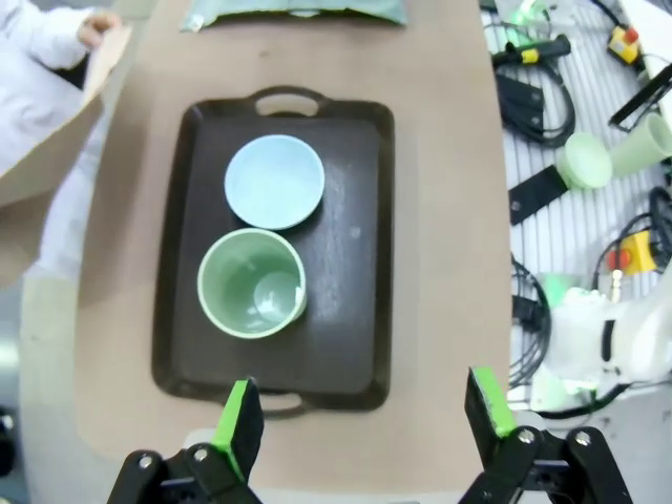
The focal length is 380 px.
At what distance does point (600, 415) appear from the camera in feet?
4.07

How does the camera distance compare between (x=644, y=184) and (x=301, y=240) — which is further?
(x=644, y=184)

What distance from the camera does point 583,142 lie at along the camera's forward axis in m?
0.60

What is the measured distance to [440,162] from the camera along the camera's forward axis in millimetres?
488

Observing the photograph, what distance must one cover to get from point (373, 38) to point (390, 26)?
41 millimetres

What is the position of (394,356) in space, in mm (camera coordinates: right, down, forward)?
(71, 117, 442)

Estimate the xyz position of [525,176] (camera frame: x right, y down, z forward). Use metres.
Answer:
(0.355, -0.151, 0.642)

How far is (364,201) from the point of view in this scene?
473 mm

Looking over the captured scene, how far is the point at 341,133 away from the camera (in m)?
0.49

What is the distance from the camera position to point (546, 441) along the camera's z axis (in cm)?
8.6

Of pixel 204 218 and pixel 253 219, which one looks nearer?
pixel 253 219

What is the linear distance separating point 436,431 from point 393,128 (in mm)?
384

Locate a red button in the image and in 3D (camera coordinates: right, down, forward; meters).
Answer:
(628, 41), at (0.750, -0.554, 0.649)

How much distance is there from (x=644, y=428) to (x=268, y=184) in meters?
1.91

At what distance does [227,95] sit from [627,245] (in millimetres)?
732

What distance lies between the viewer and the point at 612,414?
1.24 metres

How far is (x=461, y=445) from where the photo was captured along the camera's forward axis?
42.2 cm

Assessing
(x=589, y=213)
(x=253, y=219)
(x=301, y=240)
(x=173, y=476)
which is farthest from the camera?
(x=589, y=213)
